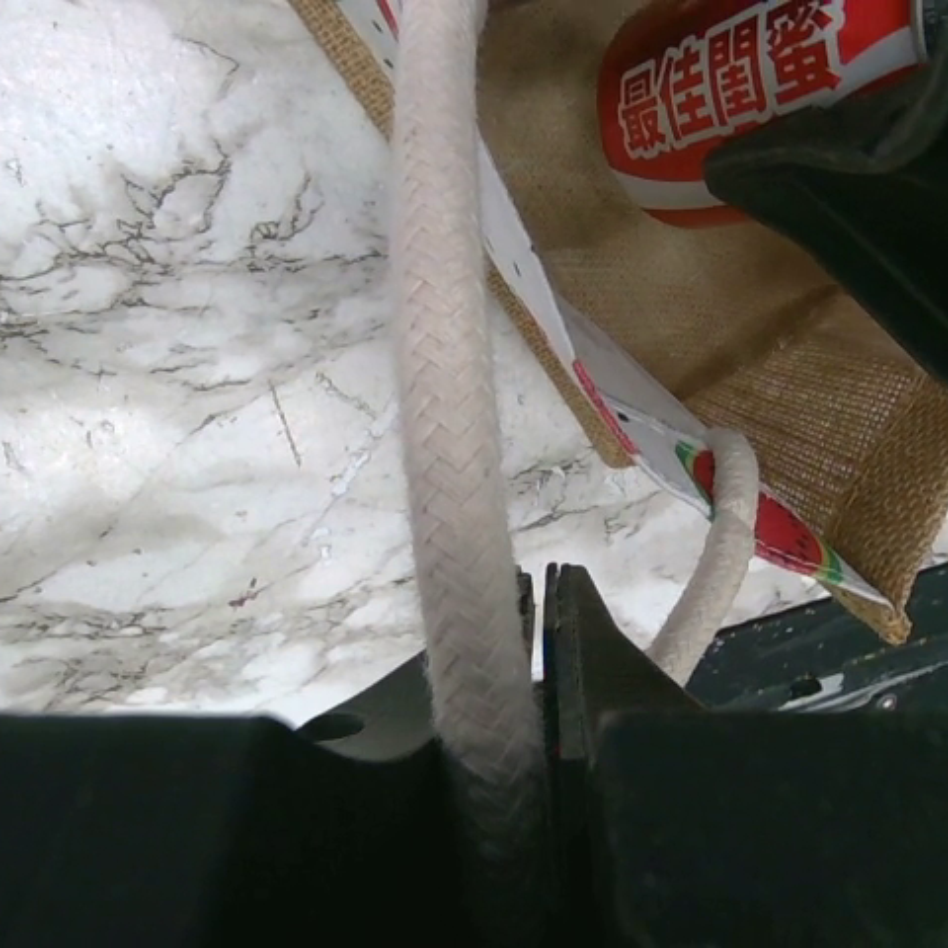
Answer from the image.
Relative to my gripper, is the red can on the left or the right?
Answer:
right
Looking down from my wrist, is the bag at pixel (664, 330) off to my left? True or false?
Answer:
false
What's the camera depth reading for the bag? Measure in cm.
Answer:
about 30.0 cm
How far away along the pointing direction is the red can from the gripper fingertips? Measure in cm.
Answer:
about 11.4 cm
